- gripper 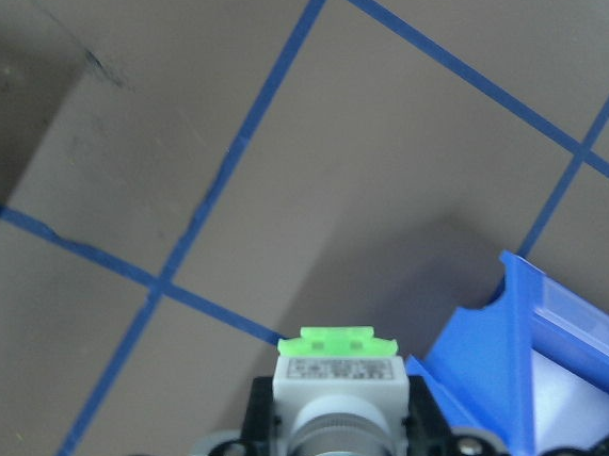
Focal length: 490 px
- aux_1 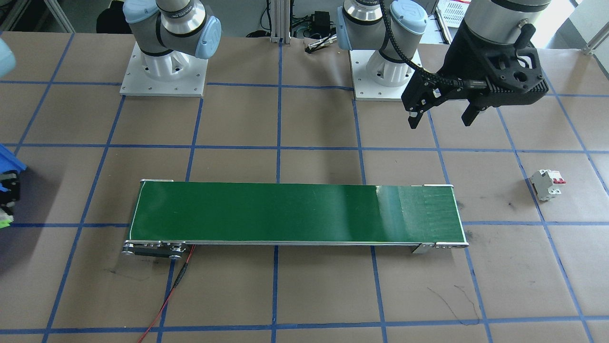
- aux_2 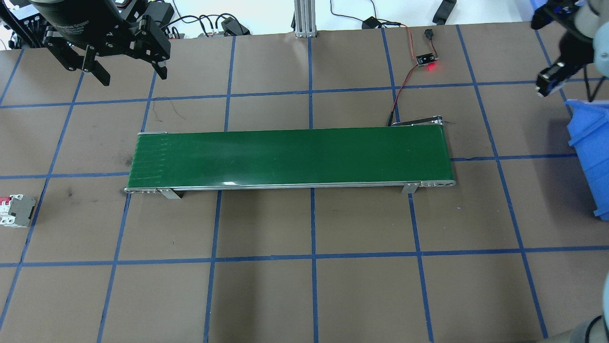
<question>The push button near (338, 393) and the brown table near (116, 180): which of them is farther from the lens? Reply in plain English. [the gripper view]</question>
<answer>Of the push button near (338, 393) and the brown table near (116, 180), the more remote from the camera is the brown table.</answer>
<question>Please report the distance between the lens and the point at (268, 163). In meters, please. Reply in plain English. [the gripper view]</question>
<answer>Measured from the camera, the point at (268, 163) is 0.338 meters away.</answer>
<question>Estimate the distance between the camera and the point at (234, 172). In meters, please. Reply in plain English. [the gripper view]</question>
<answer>In camera coordinates, the point at (234, 172) has a depth of 0.335 meters.</answer>
